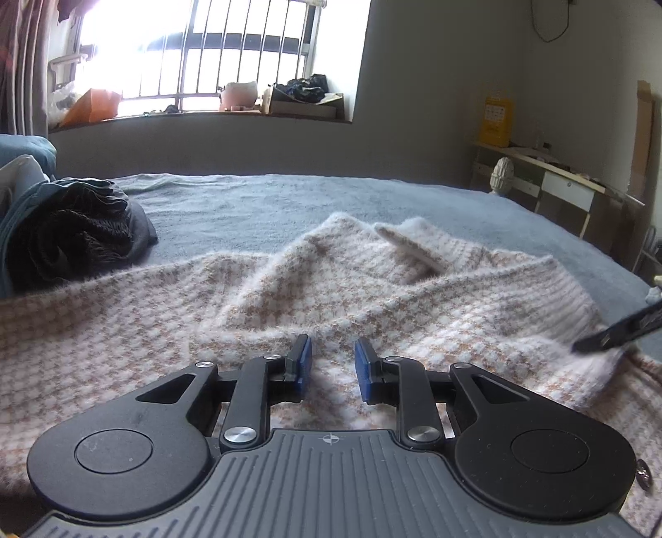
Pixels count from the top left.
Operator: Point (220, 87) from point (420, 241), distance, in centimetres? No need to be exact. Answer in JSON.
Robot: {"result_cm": 168}
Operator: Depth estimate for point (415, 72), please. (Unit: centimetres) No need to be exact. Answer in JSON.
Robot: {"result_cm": 123}
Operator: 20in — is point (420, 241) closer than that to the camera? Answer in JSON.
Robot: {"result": true}
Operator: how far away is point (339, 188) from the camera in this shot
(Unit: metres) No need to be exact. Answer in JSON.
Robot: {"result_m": 0.61}
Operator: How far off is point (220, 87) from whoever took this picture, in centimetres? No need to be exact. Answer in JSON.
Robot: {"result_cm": 145}
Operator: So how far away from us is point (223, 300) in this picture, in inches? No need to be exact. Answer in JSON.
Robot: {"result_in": 8}
